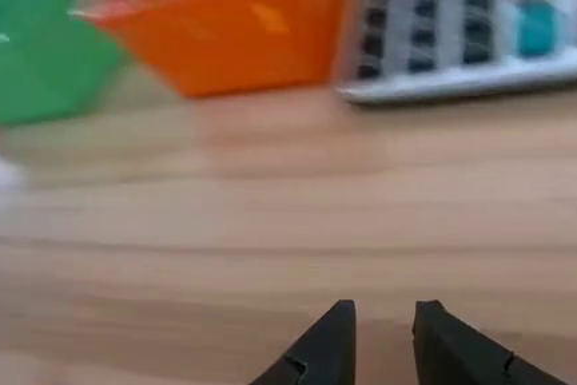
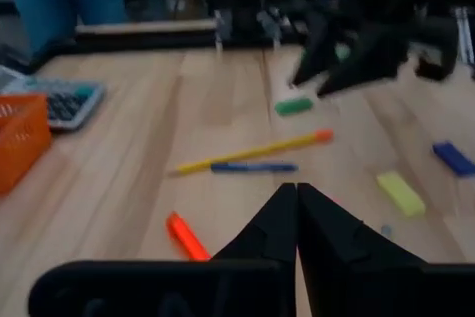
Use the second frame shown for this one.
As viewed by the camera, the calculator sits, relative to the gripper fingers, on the left.
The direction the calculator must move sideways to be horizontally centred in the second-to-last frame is left.
